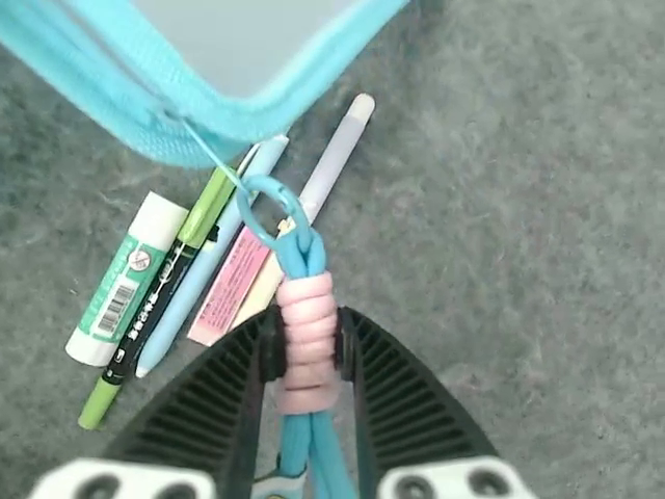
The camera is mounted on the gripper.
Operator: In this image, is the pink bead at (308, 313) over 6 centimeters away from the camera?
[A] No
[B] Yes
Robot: [B]
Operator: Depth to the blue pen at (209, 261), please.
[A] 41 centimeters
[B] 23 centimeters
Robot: [B]
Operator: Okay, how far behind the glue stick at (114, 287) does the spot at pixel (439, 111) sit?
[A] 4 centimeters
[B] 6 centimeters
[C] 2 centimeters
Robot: [A]
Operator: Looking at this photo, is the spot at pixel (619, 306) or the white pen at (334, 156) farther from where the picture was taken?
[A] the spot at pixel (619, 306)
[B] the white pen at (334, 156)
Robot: [A]
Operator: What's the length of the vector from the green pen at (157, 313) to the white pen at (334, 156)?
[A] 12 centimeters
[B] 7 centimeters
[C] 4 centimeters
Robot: [A]
